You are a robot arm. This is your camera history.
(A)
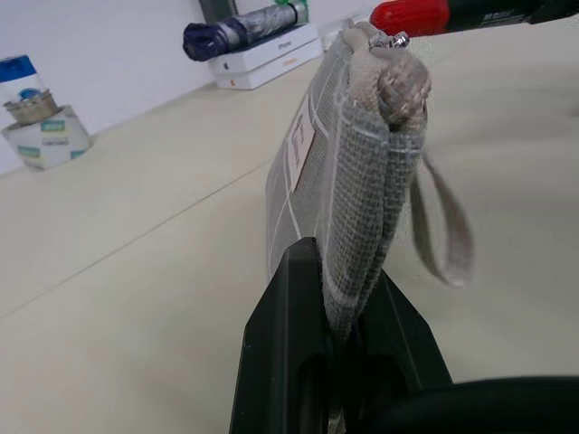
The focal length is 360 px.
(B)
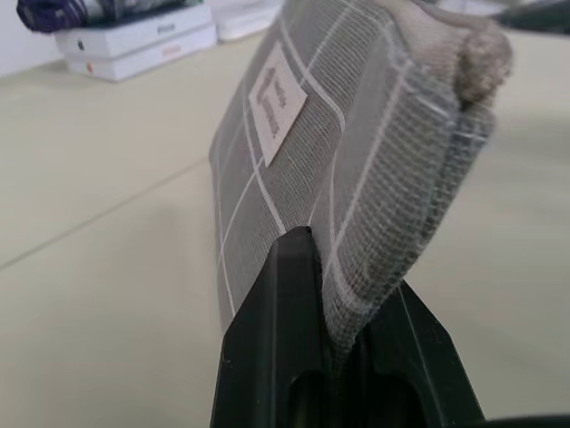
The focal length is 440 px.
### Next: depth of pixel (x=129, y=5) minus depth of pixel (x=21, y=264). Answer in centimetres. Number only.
26.4

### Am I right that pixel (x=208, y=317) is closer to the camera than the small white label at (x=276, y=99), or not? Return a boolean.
false

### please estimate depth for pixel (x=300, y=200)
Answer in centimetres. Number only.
12.0

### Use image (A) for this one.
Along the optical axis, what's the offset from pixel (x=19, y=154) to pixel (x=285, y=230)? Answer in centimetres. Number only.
-33.9

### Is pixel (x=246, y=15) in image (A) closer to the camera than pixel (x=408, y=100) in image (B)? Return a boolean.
false

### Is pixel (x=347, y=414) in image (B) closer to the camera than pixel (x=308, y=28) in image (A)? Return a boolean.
true

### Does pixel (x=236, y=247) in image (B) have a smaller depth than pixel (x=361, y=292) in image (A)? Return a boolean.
false

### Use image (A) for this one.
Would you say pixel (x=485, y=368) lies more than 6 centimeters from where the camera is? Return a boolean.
true

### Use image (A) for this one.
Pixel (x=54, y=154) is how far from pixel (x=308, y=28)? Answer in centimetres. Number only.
42.7

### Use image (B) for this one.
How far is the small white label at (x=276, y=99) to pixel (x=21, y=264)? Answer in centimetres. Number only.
17.6

